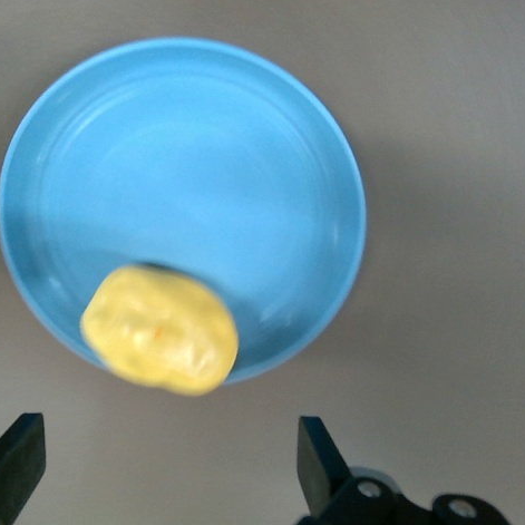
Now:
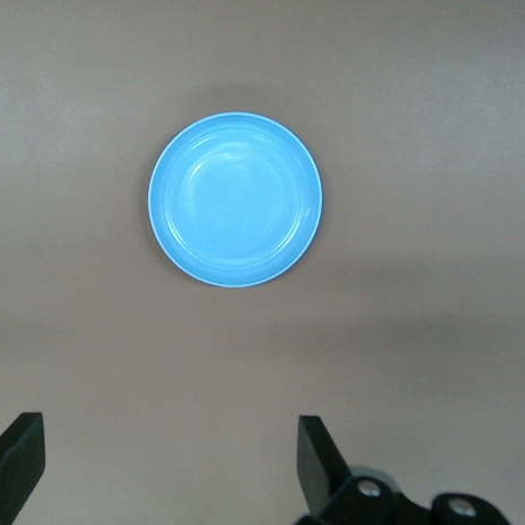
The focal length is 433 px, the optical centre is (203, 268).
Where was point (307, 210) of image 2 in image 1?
[313, 294]
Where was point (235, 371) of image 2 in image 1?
[115, 479]
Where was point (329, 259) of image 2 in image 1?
[318, 371]
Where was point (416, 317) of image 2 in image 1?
[413, 477]
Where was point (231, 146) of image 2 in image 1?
[207, 126]
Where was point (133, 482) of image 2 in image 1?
out of view
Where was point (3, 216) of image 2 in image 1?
out of view
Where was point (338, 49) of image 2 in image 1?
out of view
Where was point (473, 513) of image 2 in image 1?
on the gripper
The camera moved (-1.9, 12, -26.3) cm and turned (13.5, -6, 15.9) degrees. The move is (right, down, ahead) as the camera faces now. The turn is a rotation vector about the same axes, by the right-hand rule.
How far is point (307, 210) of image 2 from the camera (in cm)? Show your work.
Match in image 1: (313, 294)
Lens distortion: small
Without the rotation = (313, 294) rotated by (-13.5, 6, -15.9) degrees = (385, 361)
Shift in y = 361 - 210 = 151 px
Pixels from centre = 361 - 268 = 93 px
Depth = (focal length * move down - pixels from centre * move ahead) / shift = (433 * 12 - 93 * (-26.3)) / 151 = (5196 - (-2445.9)) / 151 = 7641.9 / 151 = 50.6 cm
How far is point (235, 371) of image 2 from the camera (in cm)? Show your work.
Match in image 1: (115, 479)
Lens distortion: small
Without the rotation = (115, 479) rotated by (-13.5, 6, -15.9) degrees = (236, 634)
Shift in y = 634 - 371 = 263 px
Pixels from centre = 634 - 268 = 366 px
Depth = (focal length * move down - pixels from centre * move ahead) / shift = (433 * 12 - 366 * (-26.3)) / 263 = (5196 - (-9625.8)) / 263 = 14821.8 / 263 = 56.4 cm
